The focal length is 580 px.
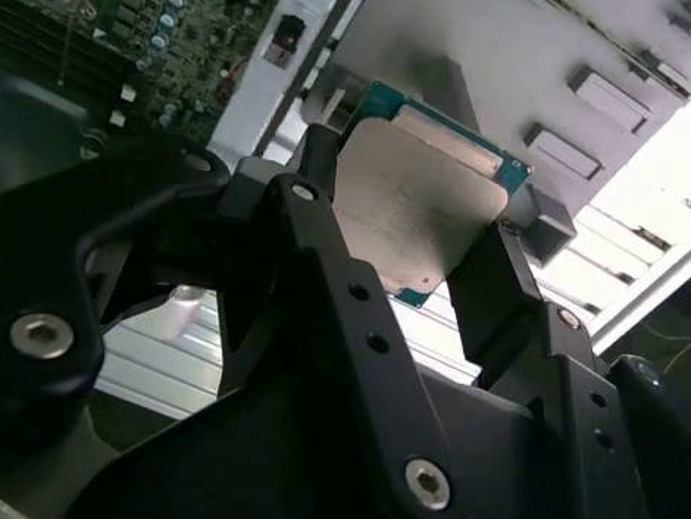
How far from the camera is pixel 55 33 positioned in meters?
0.359

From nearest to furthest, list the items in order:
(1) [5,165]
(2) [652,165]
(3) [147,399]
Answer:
1. (1) [5,165]
2. (2) [652,165]
3. (3) [147,399]

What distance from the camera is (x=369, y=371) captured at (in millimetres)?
72

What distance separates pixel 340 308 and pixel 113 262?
0.035 m

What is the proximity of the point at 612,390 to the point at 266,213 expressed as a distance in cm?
6.7

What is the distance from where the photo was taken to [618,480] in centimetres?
7.8

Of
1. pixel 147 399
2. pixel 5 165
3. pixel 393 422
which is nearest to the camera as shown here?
pixel 393 422

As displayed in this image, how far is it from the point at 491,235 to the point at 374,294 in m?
0.066

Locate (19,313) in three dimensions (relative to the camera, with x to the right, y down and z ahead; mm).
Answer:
(-35, 6, 63)

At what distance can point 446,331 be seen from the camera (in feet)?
1.704

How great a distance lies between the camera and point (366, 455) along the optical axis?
6.2cm

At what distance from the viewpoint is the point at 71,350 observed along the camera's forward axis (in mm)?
62

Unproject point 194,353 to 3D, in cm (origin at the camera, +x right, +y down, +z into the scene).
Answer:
(-14.0, 8.7, 55.2)

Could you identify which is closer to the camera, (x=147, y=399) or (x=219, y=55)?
(x=219, y=55)

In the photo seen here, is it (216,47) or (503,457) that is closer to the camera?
(503,457)

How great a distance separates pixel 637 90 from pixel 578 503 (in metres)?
0.371

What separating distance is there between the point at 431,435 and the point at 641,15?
370mm

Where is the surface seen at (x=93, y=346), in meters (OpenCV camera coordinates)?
(-0.027, 0.009, 0.064)

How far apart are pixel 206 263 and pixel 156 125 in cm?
32.2

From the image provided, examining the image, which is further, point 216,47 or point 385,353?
point 216,47

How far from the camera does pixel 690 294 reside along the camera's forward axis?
1.476 m

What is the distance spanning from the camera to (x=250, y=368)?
0.095 meters

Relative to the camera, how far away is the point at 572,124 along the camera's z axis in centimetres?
38.9
